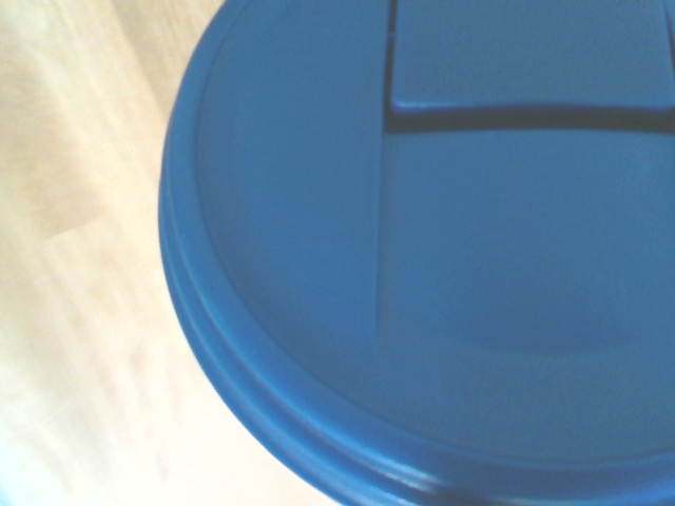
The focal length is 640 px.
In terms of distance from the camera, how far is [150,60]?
0.407 metres

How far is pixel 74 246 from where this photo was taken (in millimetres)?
421

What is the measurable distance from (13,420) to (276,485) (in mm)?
188

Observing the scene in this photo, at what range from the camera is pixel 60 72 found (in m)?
0.400

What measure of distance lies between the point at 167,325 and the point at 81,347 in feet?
0.188

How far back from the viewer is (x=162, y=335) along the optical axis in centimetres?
44.2

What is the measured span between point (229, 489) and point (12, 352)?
0.178 meters

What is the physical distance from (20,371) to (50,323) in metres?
0.039

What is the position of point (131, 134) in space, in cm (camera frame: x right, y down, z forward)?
(-13.3, -7.3, 41.4)

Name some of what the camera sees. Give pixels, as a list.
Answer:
- blue lid (443,242)

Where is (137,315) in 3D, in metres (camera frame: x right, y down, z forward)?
(-0.137, 0.047, 0.437)

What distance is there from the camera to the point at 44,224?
41.5 cm

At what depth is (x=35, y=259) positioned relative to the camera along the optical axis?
418 mm

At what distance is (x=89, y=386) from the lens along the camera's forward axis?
440 millimetres

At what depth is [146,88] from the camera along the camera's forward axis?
1.344ft
